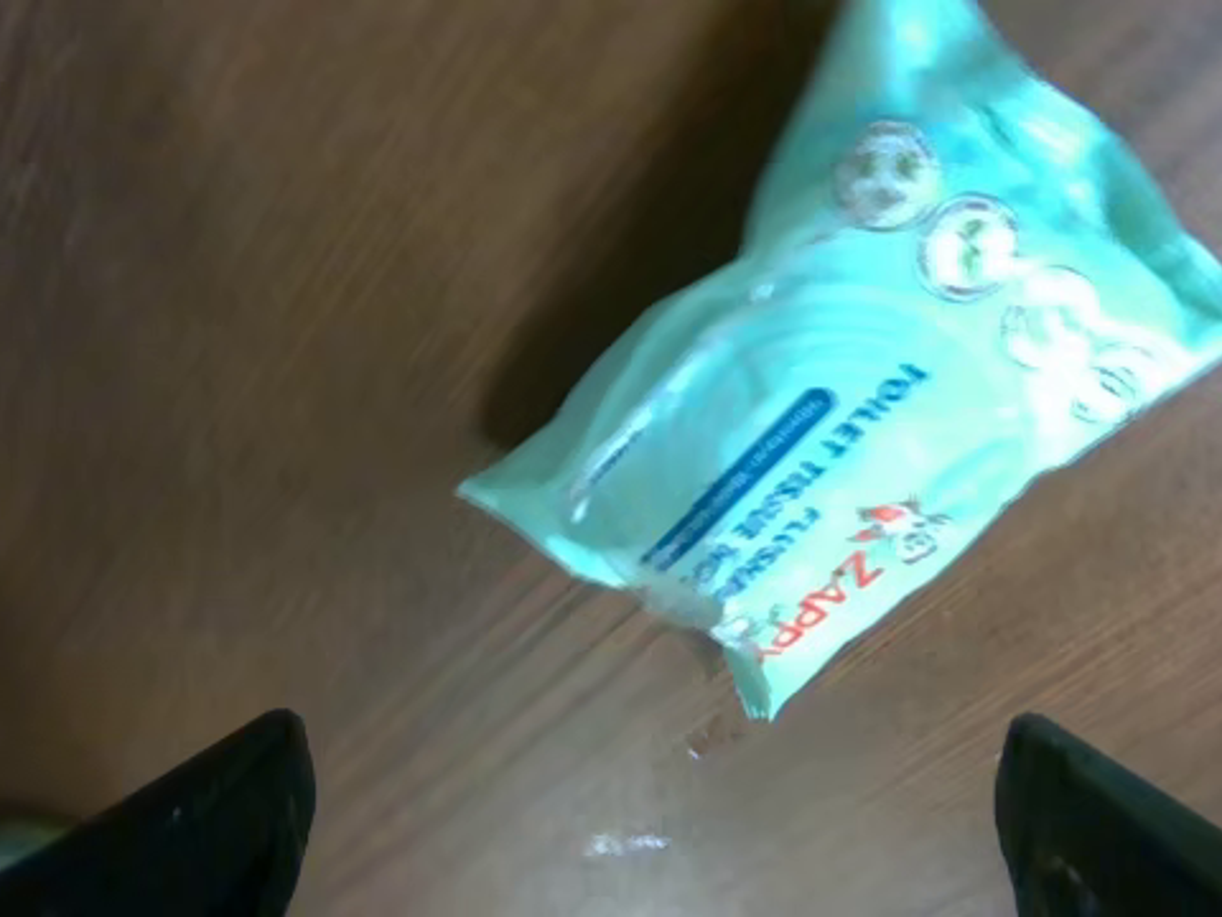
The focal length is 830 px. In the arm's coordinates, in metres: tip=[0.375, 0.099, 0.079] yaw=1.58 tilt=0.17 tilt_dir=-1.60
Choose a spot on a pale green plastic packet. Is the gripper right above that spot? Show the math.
Pale green plastic packet: pixel (971, 296)
Going straight down, the gripper lands at: (684, 583)
Gap right in the picture: about 0.034 m
Gap up in the picture: about 0.047 m
Picture right, in the arm's axes = (cos(yaw), sin(yaw)) = (cos(1.58), sin(1.58)) = (-0.009, 1.000)
Picture up, in the arm's axes = (-sin(yaw), cos(yaw)) = (-1.000, -0.009)
Move = gap right * picture right + gap up * picture up = 0.034 * (-0.009, 1.000) + 0.047 * (-1.000, -0.009) = (-0.047, 0.034) m
Target = tip + move = (0.375, 0.099) + (-0.047, 0.034) = (0.328, 0.133) m
Distance to move = sqrt((-0.047)^2 + 0.034^2) = 0.058 m
Lined up (within 0.02 m)? 0.058 >= 0.02, so no
